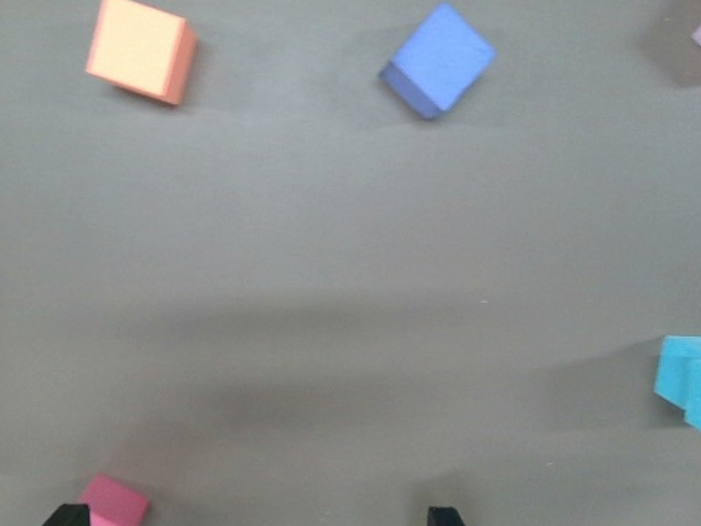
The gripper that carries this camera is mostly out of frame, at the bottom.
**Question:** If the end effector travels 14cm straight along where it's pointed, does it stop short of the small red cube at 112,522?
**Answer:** Yes

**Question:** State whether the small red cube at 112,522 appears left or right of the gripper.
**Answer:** Left, judging by the image.

